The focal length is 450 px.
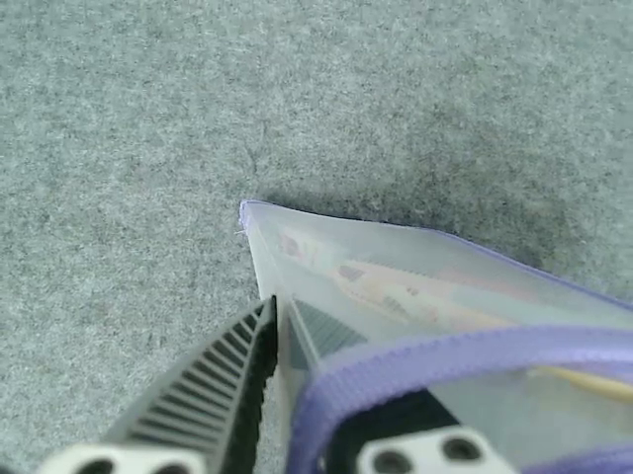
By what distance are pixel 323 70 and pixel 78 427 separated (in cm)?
28.2

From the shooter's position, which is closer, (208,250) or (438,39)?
(208,250)

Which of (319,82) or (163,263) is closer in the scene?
(163,263)

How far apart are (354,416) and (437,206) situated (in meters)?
0.237

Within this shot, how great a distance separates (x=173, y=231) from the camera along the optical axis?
0.294 metres

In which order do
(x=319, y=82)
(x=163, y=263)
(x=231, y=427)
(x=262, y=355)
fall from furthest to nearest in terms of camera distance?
1. (x=319, y=82)
2. (x=163, y=263)
3. (x=262, y=355)
4. (x=231, y=427)

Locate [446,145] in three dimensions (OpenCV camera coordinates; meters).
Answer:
(0.092, -0.064, 0.311)

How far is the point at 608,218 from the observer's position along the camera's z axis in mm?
307

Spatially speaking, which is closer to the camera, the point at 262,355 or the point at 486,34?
the point at 262,355

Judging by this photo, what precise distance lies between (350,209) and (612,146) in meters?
0.191

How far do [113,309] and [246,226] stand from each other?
9.9cm

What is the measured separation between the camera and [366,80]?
12.46 inches

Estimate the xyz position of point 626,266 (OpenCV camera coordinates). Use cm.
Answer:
(21.0, 1.9, 30.2)

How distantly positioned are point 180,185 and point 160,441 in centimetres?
23.9

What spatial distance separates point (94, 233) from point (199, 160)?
8.3 cm

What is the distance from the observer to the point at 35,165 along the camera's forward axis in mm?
297

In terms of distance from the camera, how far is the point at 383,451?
7.2 cm

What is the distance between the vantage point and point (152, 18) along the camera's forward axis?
31.8 centimetres

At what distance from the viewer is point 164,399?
3.59 inches

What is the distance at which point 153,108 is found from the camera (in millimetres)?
307

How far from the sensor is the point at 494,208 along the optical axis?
1.000 ft

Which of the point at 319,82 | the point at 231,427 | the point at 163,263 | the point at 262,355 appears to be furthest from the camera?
the point at 319,82

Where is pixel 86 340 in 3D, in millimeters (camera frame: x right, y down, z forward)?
(-143, 65, 282)
